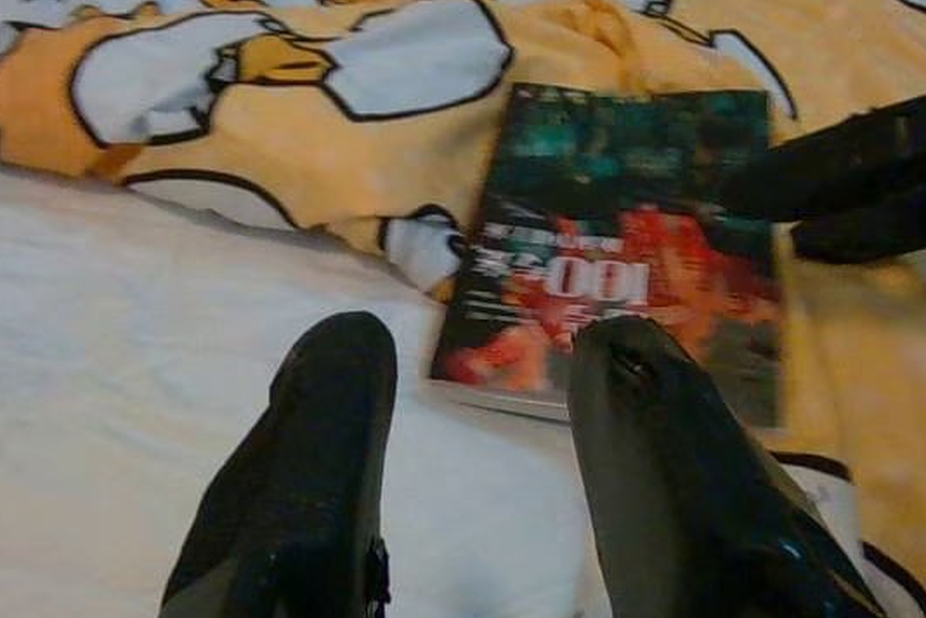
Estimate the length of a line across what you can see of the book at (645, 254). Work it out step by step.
Real span ≈ 13.5 cm
Endpoints: (471, 247), (774, 260)
Apparent span = √((774 − 471)² + (260 − 247)²) = 303 px
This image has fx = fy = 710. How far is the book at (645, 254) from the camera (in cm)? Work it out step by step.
Distance from the camera = focal length × real span ÷ apparent span = 710 × 13.5 ÷ 303 = 31.6 cm
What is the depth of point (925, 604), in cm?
26.5
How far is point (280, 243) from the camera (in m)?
0.375
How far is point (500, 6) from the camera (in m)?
0.437
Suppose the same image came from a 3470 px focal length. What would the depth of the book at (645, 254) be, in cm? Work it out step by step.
Distance from the camera = focal length × real span ÷ apparent span = 3470 × 13.5 ÷ 303 = 154.6 cm
